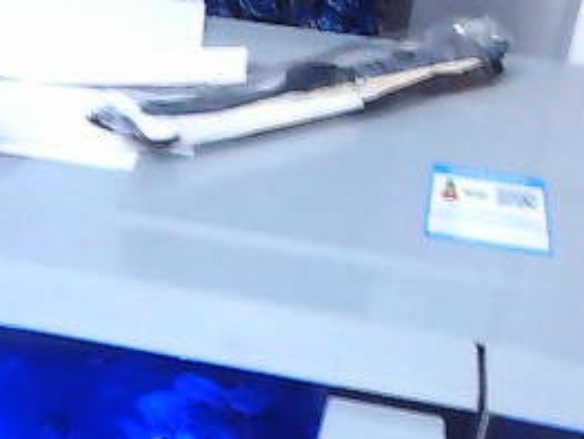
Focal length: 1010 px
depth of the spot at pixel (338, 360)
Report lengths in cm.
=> 29.2
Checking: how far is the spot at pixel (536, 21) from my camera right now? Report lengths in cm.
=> 82.6
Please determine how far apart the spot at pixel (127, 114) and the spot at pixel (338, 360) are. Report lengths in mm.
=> 169
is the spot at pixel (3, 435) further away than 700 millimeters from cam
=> No
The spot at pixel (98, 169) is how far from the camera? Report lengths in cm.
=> 38.2
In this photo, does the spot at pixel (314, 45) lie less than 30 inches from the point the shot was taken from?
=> Yes
